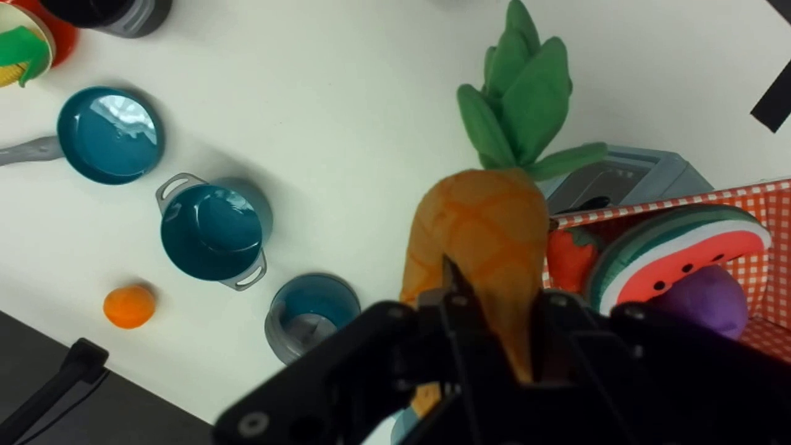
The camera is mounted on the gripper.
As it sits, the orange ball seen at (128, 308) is 35 millimetres tall.
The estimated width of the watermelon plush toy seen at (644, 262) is 48 millimetres.
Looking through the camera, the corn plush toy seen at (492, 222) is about 148 millimetres away.
